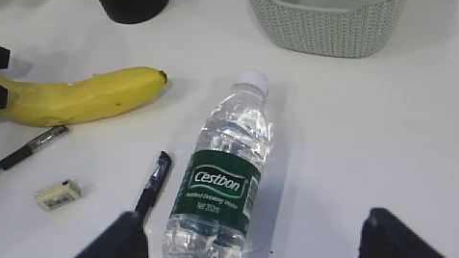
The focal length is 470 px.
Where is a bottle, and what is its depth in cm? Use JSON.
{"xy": [205, 238], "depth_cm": 33.5}
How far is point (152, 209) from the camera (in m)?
0.41
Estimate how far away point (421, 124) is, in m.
0.41
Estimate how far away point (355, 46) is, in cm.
43.9
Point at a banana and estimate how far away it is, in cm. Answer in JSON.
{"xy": [36, 104], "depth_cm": 44.6}
